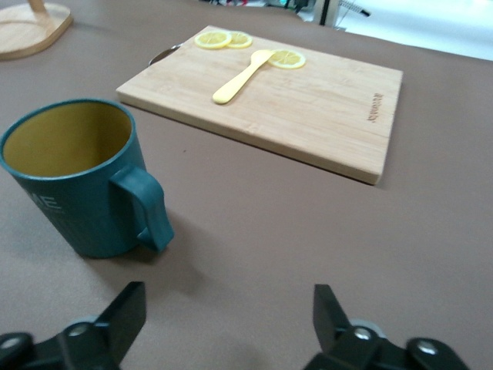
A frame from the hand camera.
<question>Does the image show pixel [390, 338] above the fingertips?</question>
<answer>No</answer>
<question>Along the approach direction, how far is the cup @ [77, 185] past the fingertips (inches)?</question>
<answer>~0.5in</answer>
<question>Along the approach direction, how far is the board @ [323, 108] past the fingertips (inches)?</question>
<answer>~8.4in</answer>
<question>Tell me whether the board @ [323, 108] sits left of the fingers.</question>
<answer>No</answer>
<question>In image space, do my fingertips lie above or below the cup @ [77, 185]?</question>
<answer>Below</answer>
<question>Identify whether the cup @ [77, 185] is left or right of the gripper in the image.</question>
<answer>Left</answer>
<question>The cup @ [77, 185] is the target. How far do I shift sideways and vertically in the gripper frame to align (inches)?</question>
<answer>Left: 3.5in / up: 2.5in</answer>
